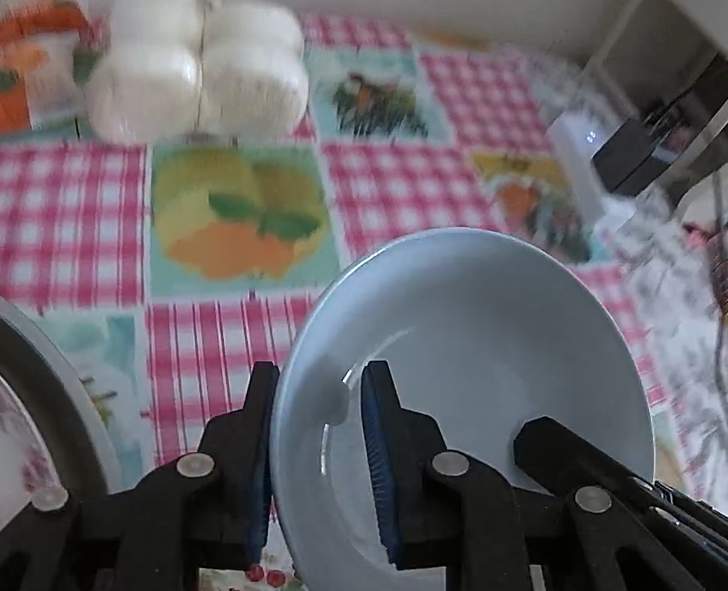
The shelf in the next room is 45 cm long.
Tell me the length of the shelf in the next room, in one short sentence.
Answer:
The shelf in the next room is 45 cm long.
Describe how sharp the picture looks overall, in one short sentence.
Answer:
The picture is somewhat soft and grainy, with fine details smeared.
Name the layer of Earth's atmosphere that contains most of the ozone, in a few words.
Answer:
The stratosphere
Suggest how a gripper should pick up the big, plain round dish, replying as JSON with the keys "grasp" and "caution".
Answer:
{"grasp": "pinch the rim with one finger inside and one outside", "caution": "close gently, as the dish may be breakable or slippery"}
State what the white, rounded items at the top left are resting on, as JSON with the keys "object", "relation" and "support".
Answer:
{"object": "white rounded items", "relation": "on", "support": "patterned tablecloth"}
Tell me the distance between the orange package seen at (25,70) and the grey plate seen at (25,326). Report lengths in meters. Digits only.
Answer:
0.200
